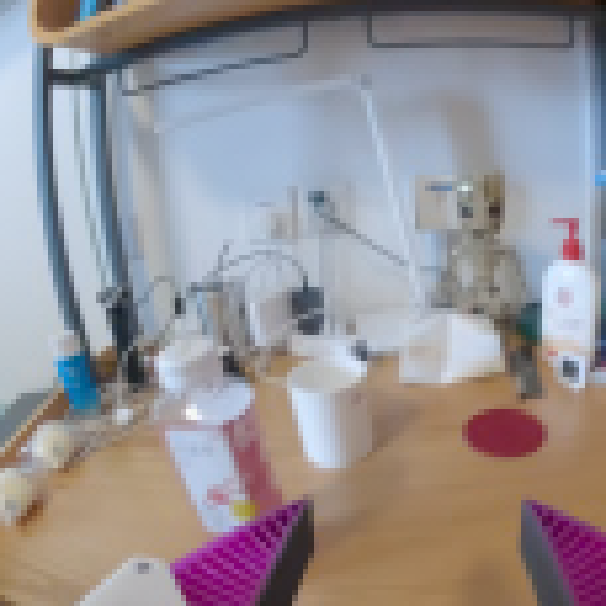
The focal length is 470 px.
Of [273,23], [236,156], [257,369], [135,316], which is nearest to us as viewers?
[273,23]

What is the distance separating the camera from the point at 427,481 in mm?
388

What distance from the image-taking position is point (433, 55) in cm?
63.5

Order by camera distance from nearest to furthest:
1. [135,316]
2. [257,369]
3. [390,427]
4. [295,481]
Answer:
[295,481] → [390,427] → [257,369] → [135,316]

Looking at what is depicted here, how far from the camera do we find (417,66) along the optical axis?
64.4cm

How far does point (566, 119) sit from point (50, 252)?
0.820 meters

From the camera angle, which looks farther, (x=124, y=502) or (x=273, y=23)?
(x=273, y=23)

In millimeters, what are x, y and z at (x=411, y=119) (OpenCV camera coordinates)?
(157, -288, 671)

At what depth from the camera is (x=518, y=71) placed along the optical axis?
61.7 centimetres

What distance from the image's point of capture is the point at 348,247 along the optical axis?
29.40 inches

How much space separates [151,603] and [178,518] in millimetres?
347

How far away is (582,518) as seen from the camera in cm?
29.5

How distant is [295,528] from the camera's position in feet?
0.418

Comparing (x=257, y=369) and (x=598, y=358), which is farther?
(x=257, y=369)

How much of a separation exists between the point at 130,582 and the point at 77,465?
1.617 ft

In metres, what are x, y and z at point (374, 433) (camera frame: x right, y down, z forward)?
(0.073, 0.138, 0.475)

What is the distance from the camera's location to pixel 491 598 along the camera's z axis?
252 millimetres

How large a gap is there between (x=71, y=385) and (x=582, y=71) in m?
0.908

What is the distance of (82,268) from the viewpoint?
2.750 feet

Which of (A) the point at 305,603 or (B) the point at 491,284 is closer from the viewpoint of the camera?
(A) the point at 305,603

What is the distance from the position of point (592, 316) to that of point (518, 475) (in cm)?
23.3

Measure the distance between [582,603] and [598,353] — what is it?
52.3 cm

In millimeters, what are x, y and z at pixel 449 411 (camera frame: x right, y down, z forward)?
(159, 121, 488)
